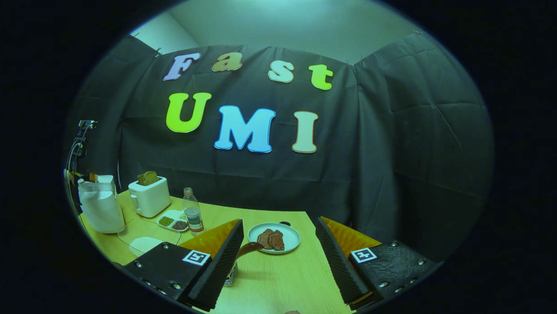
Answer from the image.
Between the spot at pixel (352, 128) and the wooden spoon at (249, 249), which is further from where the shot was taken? Farther: the spot at pixel (352, 128)
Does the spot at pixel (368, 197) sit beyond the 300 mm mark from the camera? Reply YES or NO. YES
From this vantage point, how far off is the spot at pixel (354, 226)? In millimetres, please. The depth is 662 mm.
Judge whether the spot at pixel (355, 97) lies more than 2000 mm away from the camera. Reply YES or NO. NO
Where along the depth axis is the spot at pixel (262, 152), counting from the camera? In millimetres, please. Roughly 871 mm from the viewpoint.
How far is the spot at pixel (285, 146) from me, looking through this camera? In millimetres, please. About 884 mm.
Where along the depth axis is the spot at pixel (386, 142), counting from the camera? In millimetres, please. About 658 mm.
